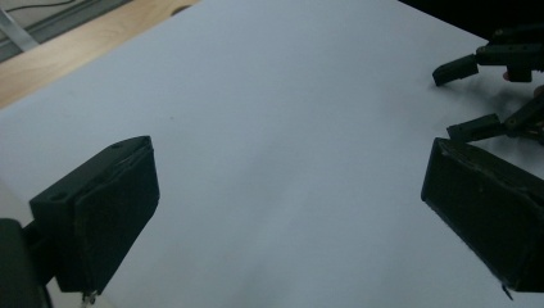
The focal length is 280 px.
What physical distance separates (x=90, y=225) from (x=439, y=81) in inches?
14.01

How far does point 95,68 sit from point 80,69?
1.6 cm

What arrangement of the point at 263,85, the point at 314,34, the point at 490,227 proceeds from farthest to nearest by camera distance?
the point at 314,34, the point at 263,85, the point at 490,227

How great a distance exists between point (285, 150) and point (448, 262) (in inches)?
6.45

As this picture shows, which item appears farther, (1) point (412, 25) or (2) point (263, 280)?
(1) point (412, 25)

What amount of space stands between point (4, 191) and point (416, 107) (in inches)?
15.69

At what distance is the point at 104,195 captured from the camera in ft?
0.218

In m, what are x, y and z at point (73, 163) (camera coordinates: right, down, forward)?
(-0.177, 0.008, 0.246)

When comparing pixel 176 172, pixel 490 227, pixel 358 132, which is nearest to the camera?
pixel 490 227

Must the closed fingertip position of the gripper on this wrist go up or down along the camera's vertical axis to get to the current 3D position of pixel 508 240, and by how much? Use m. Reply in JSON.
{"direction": "down", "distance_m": 0.018}

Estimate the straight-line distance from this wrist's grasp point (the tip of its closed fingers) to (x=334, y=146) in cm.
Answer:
16.9

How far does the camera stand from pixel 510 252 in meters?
0.065

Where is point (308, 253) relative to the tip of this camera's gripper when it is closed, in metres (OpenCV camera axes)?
(0.019, 0.076, 0.107)

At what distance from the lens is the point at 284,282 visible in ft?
0.677

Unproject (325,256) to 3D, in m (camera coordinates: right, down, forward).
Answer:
(0.042, 0.080, 0.219)

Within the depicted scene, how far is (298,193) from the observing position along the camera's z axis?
245mm

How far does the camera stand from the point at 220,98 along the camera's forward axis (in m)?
0.297

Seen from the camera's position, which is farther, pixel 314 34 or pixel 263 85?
pixel 314 34

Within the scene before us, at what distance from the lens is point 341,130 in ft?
0.932

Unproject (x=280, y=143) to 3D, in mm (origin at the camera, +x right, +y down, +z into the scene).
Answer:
(8, -11, 272)

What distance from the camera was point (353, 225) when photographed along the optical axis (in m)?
0.233

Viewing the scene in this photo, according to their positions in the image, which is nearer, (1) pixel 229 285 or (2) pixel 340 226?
(1) pixel 229 285

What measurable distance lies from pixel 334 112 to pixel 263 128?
3.09 inches

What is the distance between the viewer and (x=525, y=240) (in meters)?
0.061

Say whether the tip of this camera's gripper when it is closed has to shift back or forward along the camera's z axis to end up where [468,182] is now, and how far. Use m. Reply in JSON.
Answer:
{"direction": "back", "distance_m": 0.037}

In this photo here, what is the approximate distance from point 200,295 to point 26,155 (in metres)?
0.203

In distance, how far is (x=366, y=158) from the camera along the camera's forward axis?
26.8 cm
